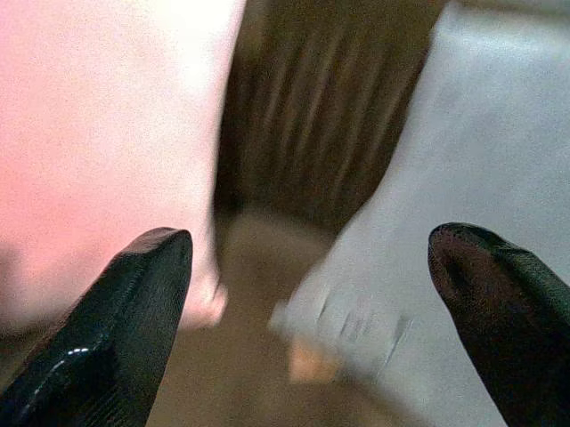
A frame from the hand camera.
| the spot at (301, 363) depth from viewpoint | 415 millimetres. |
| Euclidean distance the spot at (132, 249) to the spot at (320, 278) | 339 millimetres. |
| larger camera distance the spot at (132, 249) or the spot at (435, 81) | The spot at (435, 81). |
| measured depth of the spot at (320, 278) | 403 millimetres. |
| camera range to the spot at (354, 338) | 360 millimetres. |
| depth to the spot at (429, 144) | 356 millimetres. |
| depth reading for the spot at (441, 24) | 408 millimetres. |
